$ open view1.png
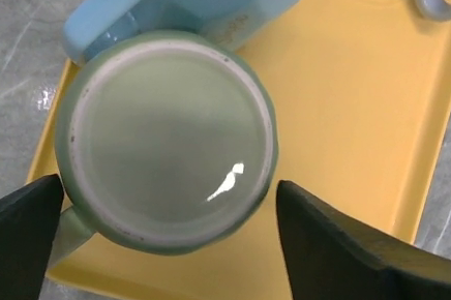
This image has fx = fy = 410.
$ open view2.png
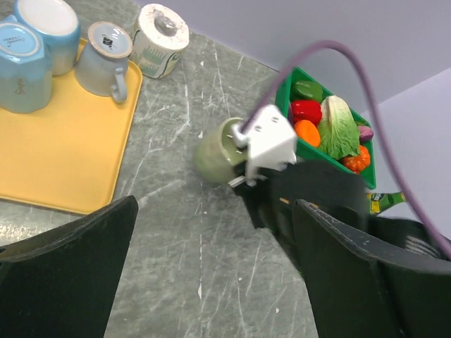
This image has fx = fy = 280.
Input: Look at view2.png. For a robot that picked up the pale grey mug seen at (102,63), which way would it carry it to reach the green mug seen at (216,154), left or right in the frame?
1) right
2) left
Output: 1)
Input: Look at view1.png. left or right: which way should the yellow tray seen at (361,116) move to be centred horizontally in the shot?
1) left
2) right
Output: 1)
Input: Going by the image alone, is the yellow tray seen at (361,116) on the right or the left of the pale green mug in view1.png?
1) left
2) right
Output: 2)
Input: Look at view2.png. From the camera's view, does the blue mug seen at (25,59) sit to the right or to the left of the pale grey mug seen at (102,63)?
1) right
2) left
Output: 2)
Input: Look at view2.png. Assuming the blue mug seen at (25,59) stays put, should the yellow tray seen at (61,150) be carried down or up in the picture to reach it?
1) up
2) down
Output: 1)
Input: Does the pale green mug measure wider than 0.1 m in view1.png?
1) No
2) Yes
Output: 1)
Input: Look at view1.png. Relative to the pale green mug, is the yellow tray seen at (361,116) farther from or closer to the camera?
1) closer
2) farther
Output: 2)
